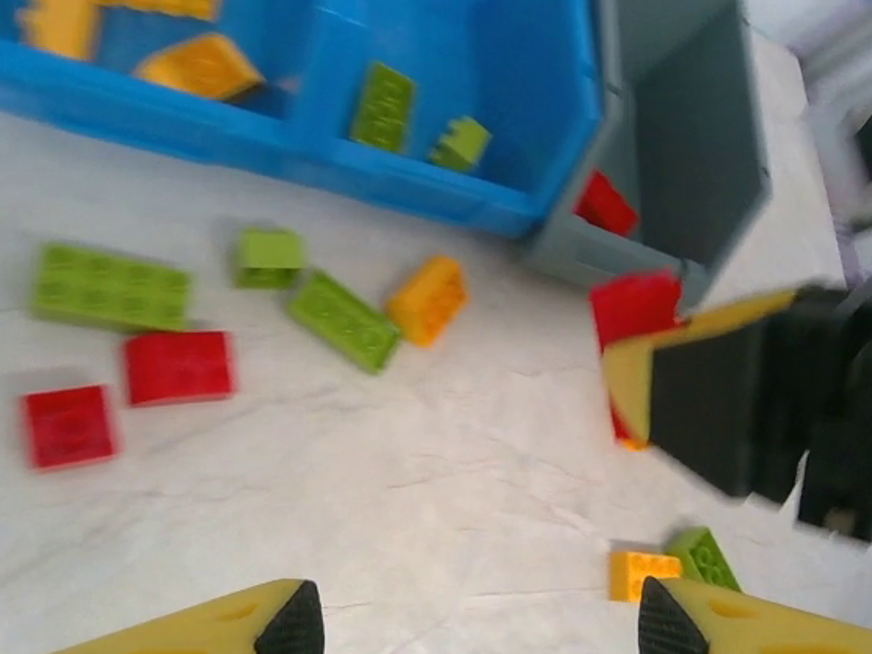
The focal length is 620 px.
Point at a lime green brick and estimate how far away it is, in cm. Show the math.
Location: (381, 121)
Opposite edges: (361, 99), (409, 114)
Size in the image = sqrt((409 - 361)^2 + (114 - 99)^2) = 50 px
True size ≈ 3.1 cm
Depth = focal length * true size / size in the image = 620 * 3.1 / 50 = 38.4 cm
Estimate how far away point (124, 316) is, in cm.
28.4
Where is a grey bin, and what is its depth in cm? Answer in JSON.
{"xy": [678, 141], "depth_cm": 50.0}
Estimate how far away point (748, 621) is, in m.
0.073
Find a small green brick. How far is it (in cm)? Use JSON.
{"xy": [706, 565], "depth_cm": 43.6}
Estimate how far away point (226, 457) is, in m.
0.309
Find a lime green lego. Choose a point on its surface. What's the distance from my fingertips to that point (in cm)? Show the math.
Where the fingertips would meet: at (480, 611), depth ≈ 9.3 cm
Lime green lego: at (85, 286), depth ≈ 27.8 cm
Ahead = object depth - fingertip depth = 27.8 - 9.3 = 18.5 cm
Right of the fingertips ≈ -17.8 cm
Down from the fingertips ≈ -7.7 cm
Distance = sqrt(ahead^2 + right^2 + down^2) = sqrt(18.5^2 + (-17.8)^2 + (-7.7)^2) = 26.8 cm
